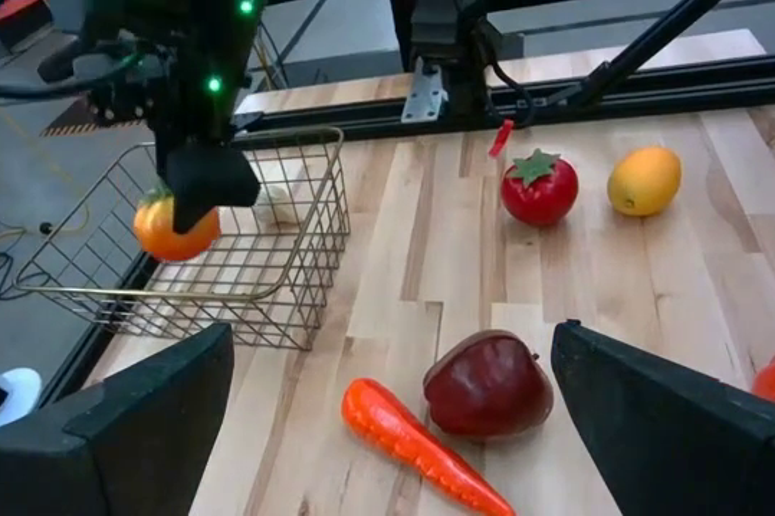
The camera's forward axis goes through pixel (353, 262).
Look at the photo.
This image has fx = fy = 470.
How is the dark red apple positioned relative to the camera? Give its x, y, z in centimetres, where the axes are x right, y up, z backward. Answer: [8.8, -8.6, -30.5]
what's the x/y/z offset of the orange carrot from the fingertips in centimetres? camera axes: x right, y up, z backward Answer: [1.0, -9.5, -23.2]
